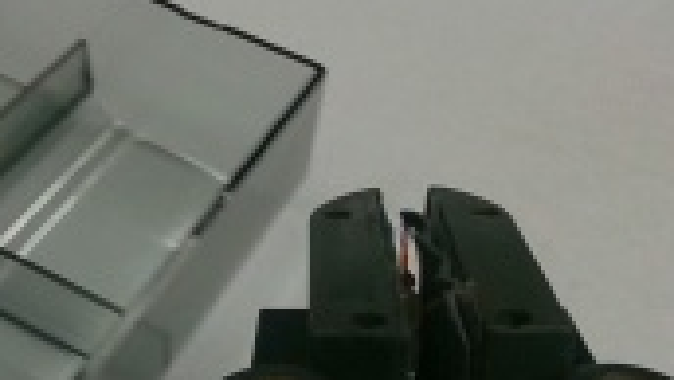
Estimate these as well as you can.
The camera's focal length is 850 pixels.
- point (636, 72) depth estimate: 27 centimetres
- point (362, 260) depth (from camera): 9 centimetres
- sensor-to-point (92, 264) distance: 19 centimetres
